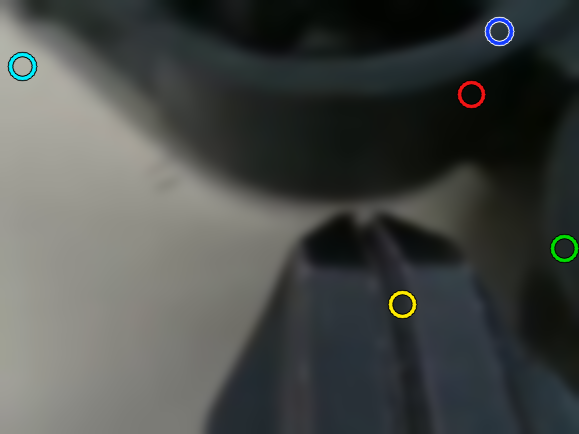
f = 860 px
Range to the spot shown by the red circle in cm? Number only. 8.7
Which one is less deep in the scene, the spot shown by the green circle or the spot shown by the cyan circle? spot shown by the green circle
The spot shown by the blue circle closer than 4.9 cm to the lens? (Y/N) N
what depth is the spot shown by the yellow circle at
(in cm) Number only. 7.5
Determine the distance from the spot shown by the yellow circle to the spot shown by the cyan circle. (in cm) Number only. 7.9
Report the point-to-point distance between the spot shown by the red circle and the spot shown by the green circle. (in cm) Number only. 2.2
